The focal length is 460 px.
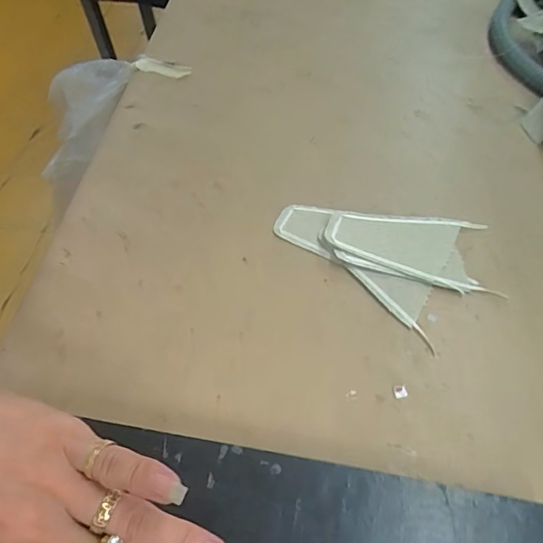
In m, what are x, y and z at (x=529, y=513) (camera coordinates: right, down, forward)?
(0.120, 0.113, 0.212)

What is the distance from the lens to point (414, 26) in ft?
1.471

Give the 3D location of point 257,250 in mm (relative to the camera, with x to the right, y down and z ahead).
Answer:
(-10, -15, 326)

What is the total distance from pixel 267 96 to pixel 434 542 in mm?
364

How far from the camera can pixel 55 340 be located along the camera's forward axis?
0.293m

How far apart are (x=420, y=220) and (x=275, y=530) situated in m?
0.221

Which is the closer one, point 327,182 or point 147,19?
point 327,182

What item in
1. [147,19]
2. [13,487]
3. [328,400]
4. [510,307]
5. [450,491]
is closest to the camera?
[13,487]

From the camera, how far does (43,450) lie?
184 millimetres

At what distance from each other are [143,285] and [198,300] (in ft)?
0.131

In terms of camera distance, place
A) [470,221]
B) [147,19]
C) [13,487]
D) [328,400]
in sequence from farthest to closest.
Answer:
[147,19] > [470,221] > [328,400] > [13,487]

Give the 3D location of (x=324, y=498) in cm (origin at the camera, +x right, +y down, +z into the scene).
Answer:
(2.5, 10.9, 21.8)

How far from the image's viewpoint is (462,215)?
12.81 inches

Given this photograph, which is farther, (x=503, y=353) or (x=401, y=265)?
(x=401, y=265)

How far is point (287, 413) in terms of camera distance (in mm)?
261

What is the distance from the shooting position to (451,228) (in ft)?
1.047

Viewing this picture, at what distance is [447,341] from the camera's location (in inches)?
11.15

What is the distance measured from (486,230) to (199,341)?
0.213m

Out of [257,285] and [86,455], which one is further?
[257,285]

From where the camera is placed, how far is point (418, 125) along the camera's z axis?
381 mm

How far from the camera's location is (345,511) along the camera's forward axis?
215mm

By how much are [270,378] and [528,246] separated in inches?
7.92

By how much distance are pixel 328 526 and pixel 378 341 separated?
111 millimetres
